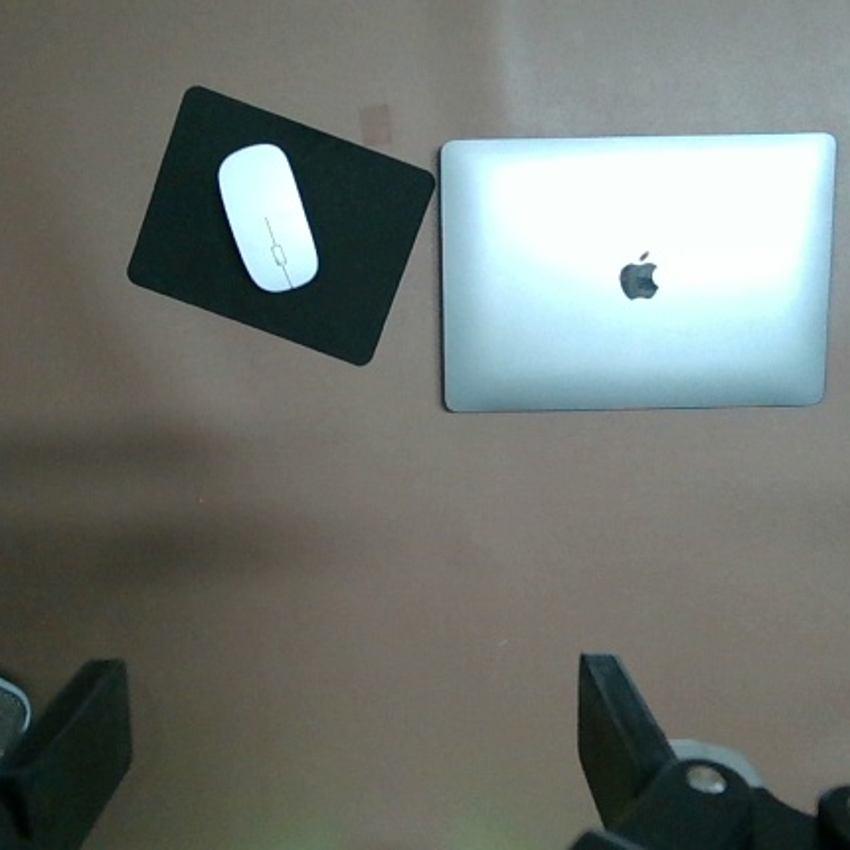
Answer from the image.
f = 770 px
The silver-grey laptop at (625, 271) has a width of 20.7 centimeters.
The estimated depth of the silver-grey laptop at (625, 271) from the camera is 59.7 centimeters.
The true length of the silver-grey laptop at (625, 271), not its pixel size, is 30.1 centimeters.
